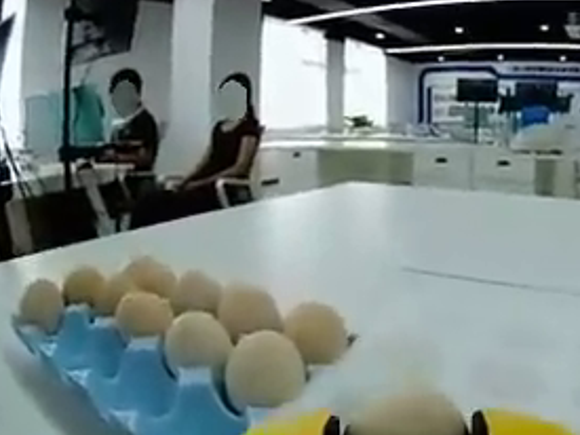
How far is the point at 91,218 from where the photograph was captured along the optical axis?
215.5 cm

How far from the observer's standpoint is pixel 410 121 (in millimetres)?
6357

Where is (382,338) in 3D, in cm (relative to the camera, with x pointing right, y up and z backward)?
(5.3, -7.3, -25.5)

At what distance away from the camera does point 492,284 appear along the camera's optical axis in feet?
1.365

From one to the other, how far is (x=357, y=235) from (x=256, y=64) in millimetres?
4604

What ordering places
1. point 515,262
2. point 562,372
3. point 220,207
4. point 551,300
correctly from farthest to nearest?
point 220,207, point 515,262, point 551,300, point 562,372

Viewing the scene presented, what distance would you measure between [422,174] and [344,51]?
3.841 meters

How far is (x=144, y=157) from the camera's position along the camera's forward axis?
8.500 ft

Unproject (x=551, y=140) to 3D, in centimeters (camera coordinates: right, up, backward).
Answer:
(170.9, 51.8, -254.4)

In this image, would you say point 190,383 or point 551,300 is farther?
point 551,300

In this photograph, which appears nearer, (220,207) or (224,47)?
(220,207)

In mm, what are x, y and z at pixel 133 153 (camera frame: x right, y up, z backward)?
(-932, 360, -2491)

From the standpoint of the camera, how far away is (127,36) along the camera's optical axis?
5.290ft

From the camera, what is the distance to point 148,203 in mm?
2448

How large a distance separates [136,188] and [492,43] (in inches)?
208.57

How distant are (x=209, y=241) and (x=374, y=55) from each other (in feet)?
20.217

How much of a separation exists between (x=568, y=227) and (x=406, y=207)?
312 mm

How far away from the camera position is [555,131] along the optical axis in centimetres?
254.3

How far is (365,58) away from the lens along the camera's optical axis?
241.63 inches

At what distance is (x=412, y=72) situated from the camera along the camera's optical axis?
6.252 m

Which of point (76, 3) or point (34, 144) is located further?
point (34, 144)

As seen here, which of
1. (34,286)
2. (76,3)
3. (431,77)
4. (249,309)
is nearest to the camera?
(249,309)

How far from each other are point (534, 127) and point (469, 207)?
7.437ft
